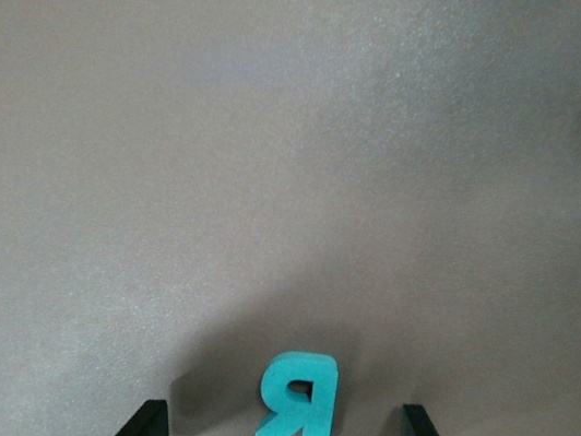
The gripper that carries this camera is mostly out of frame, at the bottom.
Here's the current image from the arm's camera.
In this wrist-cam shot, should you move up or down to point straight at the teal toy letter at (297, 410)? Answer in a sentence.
In image space, the end effector points at the teal toy letter at (297, 410) after moving up.

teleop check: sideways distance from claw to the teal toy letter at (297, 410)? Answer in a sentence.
Compared with the fingertips, the teal toy letter at (297, 410) sits off to the side by 0.6 cm to the right.

